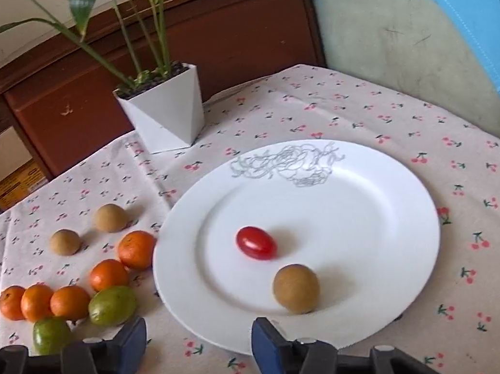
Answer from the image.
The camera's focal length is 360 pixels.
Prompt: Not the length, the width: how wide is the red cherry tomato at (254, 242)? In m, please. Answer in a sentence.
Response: For the red cherry tomato at (254, 242), the width is 0.020 meters.

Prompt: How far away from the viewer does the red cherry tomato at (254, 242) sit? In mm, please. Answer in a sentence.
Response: The camera is separated from the red cherry tomato at (254, 242) by 232 millimeters.

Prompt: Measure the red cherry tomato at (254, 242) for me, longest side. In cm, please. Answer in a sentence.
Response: Based on the photo, the length of the red cherry tomato at (254, 242) is estimated at 3.0 centimeters.

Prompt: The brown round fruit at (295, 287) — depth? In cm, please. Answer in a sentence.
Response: Measured from the camera, the brown round fruit at (295, 287) is 18.9 centimeters away.

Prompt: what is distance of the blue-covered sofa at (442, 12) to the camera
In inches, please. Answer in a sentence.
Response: The depth of the blue-covered sofa at (442, 12) is 9.5 inches.

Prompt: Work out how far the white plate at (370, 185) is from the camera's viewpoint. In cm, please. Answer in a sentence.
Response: The range from the camera to the white plate at (370, 185) is 24.8 centimeters.

